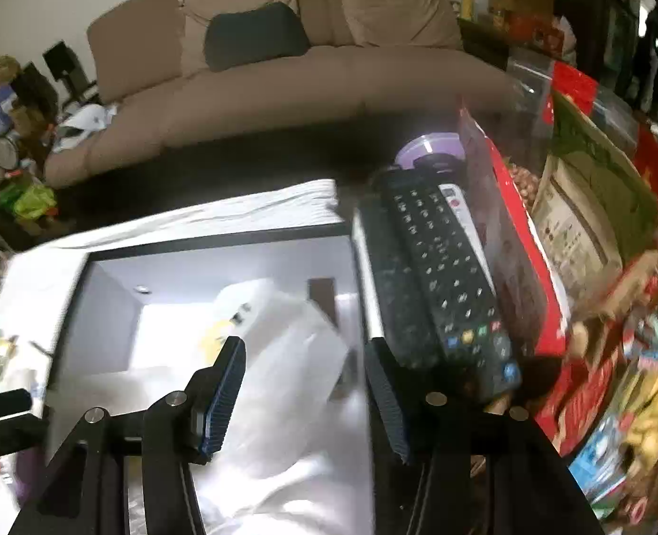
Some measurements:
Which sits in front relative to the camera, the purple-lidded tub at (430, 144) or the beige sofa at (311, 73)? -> purple-lidded tub
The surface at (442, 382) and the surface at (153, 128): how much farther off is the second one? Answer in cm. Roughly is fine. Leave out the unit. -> 56
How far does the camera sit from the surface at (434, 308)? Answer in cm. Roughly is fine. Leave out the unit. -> 18
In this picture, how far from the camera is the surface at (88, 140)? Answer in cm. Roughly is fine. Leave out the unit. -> 71
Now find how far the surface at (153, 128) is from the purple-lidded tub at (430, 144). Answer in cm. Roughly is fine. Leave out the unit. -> 84
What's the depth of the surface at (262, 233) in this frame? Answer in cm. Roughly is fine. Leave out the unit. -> 24
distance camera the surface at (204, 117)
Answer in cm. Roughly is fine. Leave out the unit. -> 72
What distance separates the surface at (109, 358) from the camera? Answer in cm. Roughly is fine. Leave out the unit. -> 26
